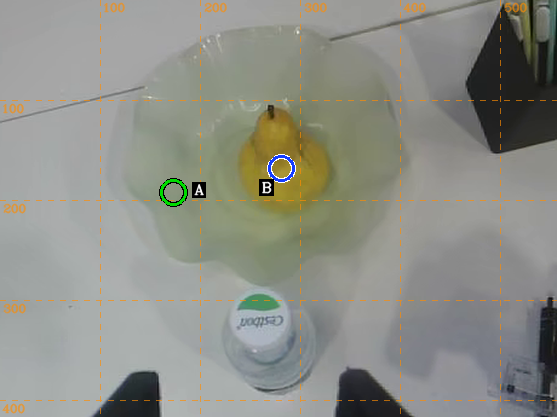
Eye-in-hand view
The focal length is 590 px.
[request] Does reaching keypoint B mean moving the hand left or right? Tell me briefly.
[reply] The lateral correction needed for keypoint B is to the right.
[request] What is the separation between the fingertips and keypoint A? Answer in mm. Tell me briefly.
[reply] The Euclidean distance from the gripper fingertips to keypoint A is 384 millimeters.
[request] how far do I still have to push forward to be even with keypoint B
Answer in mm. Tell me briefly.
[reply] Along the tool axis, keypoint B sits beyond the tool tip by 341 millimeters.
